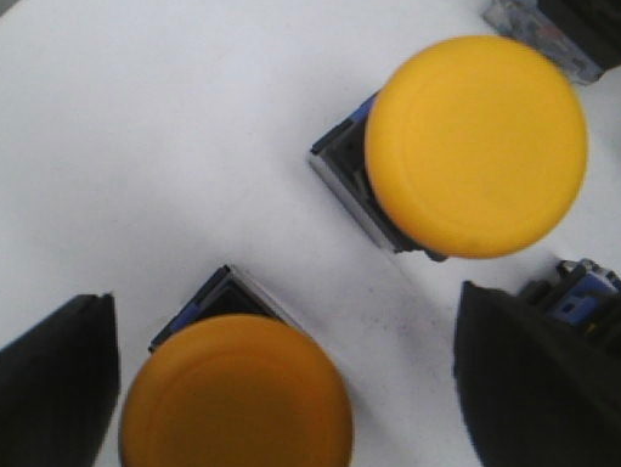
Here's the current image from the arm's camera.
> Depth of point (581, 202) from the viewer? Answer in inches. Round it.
7
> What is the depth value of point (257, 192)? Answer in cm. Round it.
17
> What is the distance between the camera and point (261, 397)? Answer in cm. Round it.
10
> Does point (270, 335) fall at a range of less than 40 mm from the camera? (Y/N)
N
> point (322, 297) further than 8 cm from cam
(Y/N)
Y
